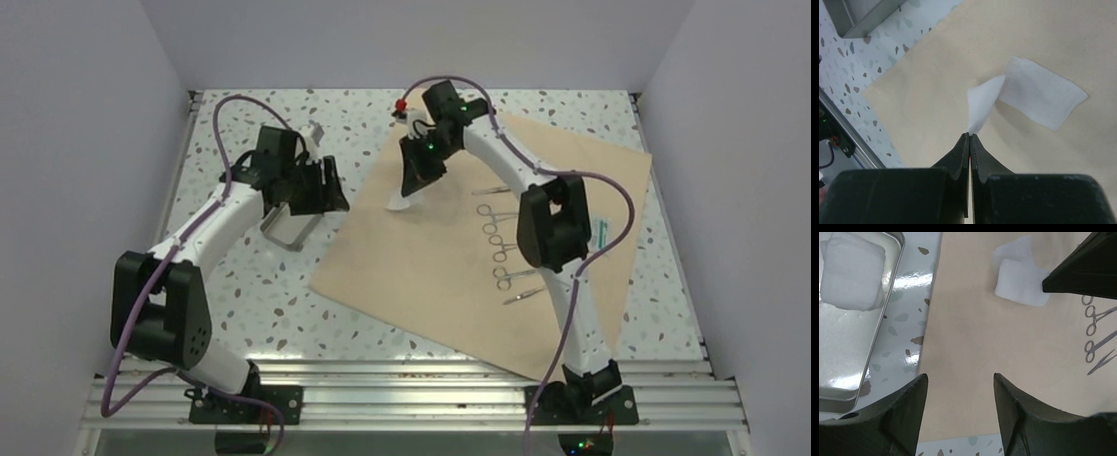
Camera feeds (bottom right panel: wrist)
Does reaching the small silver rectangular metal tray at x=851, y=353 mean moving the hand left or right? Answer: Left
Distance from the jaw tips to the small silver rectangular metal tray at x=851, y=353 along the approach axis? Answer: Around 5.1 cm
